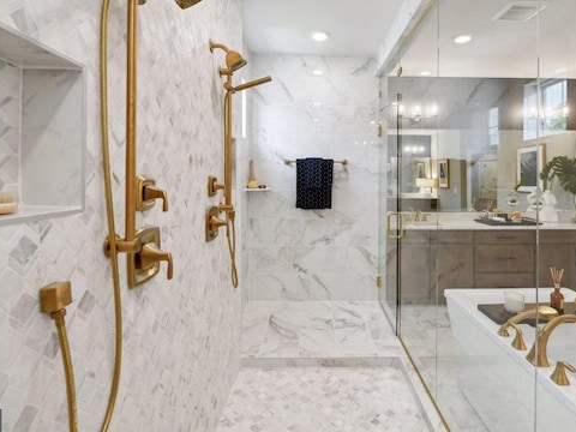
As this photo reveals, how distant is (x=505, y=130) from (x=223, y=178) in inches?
54.7

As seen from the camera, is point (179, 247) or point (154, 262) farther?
point (179, 247)

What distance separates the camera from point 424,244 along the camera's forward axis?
2.38 meters

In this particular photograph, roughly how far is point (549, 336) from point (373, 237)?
2.72 m

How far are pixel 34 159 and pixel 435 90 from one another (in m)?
1.91

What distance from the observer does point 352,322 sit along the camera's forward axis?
332 cm

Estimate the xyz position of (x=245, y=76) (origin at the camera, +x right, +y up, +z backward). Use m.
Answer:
(-0.38, 1.29, -3.56)

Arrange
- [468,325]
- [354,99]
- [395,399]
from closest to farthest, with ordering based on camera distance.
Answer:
1. [468,325]
2. [395,399]
3. [354,99]

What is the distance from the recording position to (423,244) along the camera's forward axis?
7.89 ft

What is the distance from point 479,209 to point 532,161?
0.45m

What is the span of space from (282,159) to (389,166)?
1.08 meters

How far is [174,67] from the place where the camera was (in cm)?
138

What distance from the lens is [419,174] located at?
97.2 inches

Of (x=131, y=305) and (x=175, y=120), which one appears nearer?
(x=131, y=305)

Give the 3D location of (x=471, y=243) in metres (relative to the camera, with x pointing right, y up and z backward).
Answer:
(0.82, -0.12, -1.65)

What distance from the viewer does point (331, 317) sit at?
3.45 metres

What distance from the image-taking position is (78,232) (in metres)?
0.85

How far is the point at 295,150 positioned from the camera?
3.83 meters

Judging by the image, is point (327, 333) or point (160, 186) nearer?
point (160, 186)

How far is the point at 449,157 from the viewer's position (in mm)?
1945

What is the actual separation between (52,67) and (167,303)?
807 millimetres

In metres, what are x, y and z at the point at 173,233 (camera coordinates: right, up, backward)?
(-0.40, -0.06, -1.40)

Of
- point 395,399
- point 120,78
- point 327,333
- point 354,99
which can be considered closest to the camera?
point 120,78
